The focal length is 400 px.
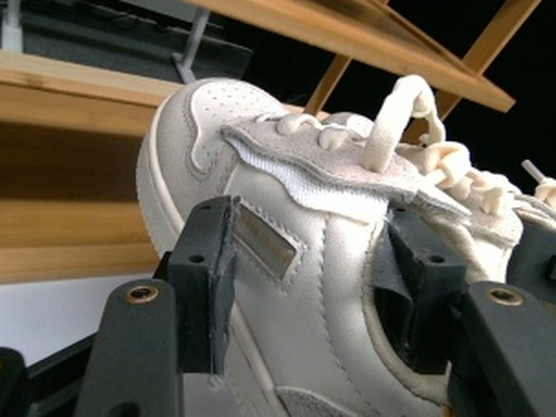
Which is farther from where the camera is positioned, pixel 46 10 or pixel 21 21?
pixel 46 10

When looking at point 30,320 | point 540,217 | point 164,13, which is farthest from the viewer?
point 164,13

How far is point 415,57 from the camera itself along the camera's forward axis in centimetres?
24.8

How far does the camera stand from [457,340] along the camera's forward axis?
7.3 cm

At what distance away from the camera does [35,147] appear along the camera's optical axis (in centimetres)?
30.5

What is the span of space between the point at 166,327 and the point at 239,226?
42 mm

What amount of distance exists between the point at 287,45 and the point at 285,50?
0.078 ft

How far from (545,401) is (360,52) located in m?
0.210

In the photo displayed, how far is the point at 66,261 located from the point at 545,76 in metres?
1.147

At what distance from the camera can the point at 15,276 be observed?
224 mm

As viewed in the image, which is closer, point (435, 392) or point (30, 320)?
point (435, 392)

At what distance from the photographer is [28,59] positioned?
402 millimetres

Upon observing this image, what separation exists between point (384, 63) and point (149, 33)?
220.2 cm

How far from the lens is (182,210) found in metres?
0.121

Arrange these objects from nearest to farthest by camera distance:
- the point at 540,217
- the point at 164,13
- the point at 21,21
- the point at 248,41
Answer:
the point at 540,217 < the point at 21,21 < the point at 164,13 < the point at 248,41

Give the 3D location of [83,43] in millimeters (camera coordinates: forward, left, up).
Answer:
(1745, 869, 737)

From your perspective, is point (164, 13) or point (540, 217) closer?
point (540, 217)

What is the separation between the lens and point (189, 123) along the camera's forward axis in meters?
0.134

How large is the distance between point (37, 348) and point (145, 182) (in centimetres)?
14.2

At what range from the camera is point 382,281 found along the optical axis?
0.082 metres

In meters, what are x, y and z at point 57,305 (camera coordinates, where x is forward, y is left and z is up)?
(0.231, 0.131, -0.058)

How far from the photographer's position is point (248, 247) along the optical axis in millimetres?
97

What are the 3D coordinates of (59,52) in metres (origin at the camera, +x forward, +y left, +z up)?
(1.600, 0.896, 0.640)
